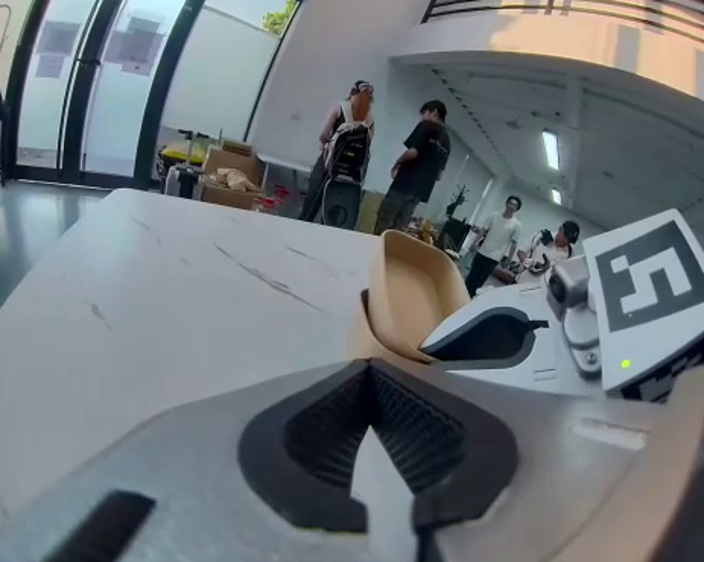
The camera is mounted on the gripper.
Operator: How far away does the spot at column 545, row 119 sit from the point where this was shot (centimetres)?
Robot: about 196.0 cm
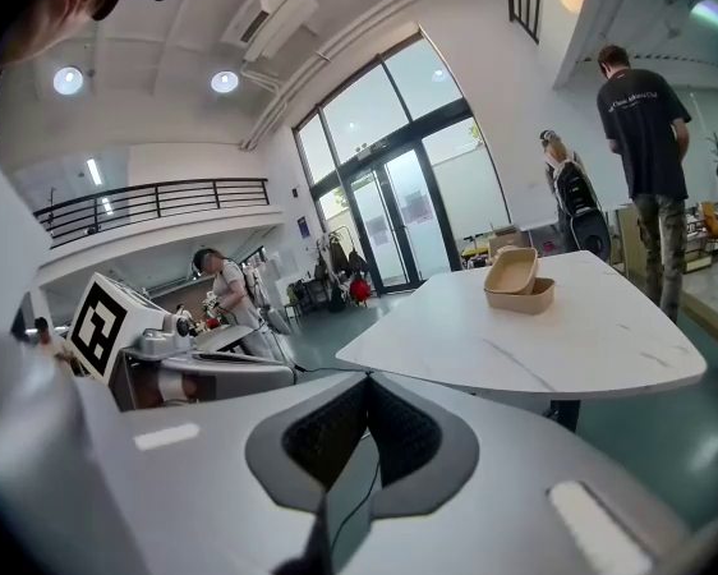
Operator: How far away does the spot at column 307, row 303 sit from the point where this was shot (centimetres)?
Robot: about 460.8 cm
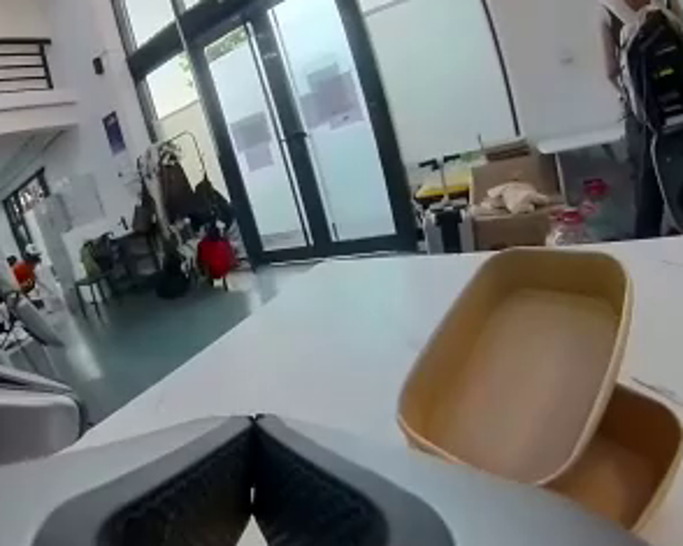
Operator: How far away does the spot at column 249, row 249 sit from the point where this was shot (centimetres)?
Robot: about 348.1 cm
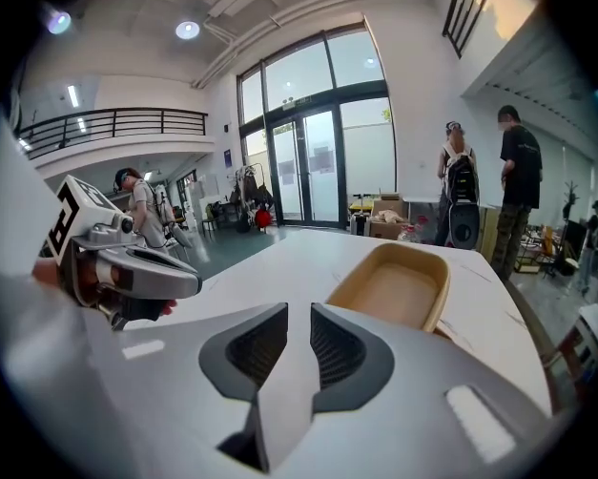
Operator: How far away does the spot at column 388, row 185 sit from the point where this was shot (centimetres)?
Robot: about 215.1 cm
